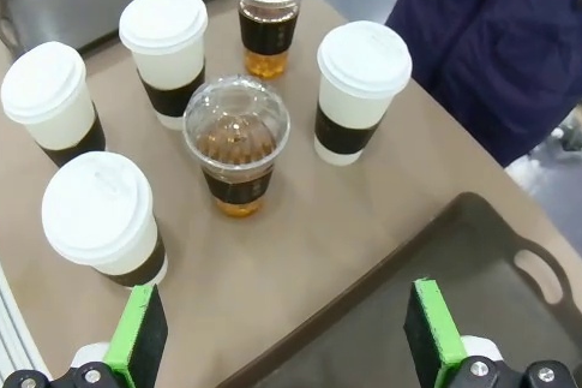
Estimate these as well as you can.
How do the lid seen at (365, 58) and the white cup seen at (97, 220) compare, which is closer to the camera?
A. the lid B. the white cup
B.
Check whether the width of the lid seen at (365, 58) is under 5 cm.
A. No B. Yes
A.
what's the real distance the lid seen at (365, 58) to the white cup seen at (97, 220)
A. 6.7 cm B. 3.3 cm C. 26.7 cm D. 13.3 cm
C.
